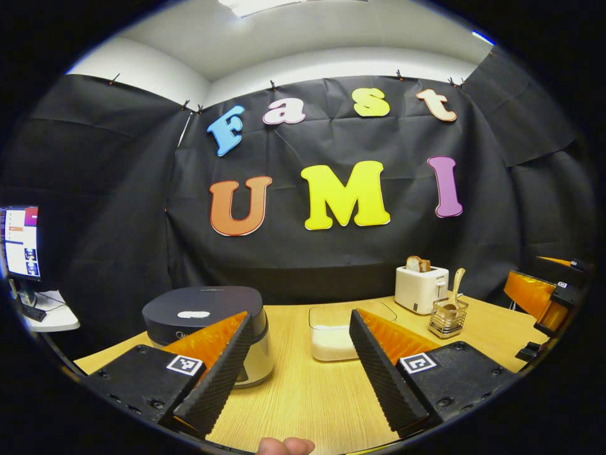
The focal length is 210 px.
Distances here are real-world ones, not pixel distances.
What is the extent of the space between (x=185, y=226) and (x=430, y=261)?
3.597ft

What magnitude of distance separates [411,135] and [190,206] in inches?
42.70

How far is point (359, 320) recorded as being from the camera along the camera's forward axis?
12.2 cm

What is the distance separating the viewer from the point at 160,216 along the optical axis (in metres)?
0.851

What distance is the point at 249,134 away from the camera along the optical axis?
0.891 meters

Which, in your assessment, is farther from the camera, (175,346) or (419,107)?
(419,107)

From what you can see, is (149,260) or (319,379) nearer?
(319,379)

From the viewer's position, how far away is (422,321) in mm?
418

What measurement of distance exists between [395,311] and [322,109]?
1.000 m

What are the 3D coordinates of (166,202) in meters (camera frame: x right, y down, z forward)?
(-0.736, -0.156, 0.896)

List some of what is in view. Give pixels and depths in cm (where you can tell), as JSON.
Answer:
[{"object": "wooden spoon", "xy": [456, 288], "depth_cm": 35.1}, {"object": "rice cooker", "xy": [230, 303]}]

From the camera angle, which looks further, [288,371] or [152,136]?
[152,136]

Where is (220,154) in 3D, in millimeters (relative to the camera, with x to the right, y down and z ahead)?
(-433, -436, 926)

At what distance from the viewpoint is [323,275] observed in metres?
0.734

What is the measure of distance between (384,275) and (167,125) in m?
1.452

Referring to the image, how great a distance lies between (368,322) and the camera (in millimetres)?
118

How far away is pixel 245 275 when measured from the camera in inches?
30.66

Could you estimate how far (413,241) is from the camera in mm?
665
